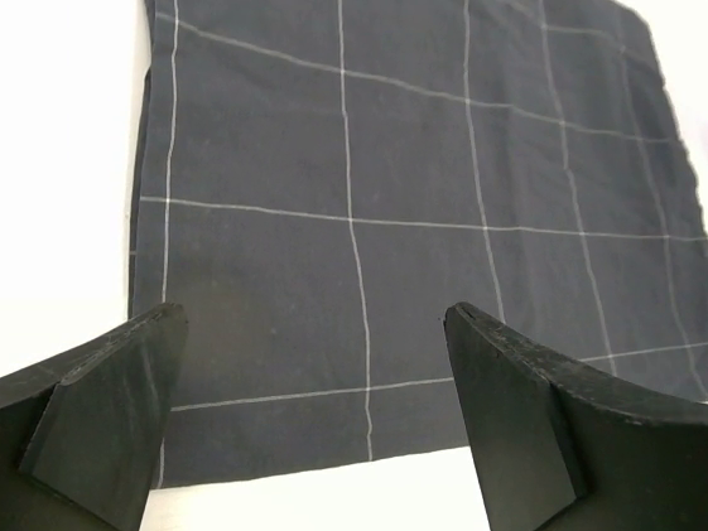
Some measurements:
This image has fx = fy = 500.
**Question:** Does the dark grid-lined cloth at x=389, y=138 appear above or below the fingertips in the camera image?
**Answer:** above

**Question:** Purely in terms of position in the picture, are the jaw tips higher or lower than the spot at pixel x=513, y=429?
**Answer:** higher

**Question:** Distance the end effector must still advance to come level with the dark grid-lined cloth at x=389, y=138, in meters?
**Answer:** 0.154

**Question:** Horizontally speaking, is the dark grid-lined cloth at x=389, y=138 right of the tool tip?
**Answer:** yep

